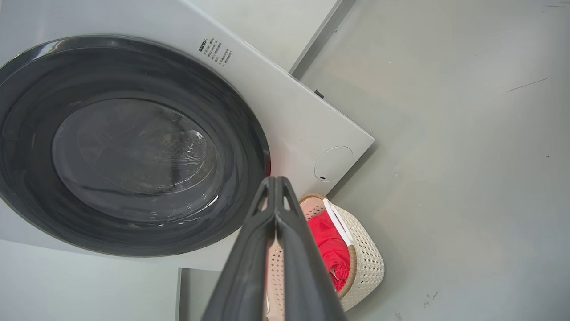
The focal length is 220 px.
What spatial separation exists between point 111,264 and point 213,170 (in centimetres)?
111.7

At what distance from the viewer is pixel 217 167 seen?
493 mm

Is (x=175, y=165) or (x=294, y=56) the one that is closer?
(x=175, y=165)

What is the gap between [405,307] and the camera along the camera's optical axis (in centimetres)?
41.8

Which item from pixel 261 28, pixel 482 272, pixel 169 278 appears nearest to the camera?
pixel 482 272

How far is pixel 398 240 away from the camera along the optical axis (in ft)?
1.57

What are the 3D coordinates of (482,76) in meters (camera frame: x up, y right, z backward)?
(0.221, 0.426, -0.457)

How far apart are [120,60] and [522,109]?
0.68 m

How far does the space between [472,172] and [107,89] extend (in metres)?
0.66

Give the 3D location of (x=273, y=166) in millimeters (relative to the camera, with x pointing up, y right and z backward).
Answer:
(27, -29, -526)

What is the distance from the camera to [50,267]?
37.68 inches

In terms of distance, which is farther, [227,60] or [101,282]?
[101,282]

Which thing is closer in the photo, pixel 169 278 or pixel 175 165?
pixel 175 165

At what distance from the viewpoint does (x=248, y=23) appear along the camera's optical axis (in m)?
0.89

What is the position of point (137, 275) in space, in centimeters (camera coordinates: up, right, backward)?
(-54.4, -82.4, -120.5)

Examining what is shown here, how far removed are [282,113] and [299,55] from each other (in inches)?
27.63

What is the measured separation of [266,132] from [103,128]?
306mm

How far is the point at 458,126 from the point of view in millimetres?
463

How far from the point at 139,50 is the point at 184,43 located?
6.7 centimetres

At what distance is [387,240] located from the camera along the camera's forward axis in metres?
0.50

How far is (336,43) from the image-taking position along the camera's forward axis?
0.98 metres

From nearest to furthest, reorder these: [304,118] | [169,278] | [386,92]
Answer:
1. [304,118]
2. [386,92]
3. [169,278]

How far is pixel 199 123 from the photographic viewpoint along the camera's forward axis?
424 millimetres
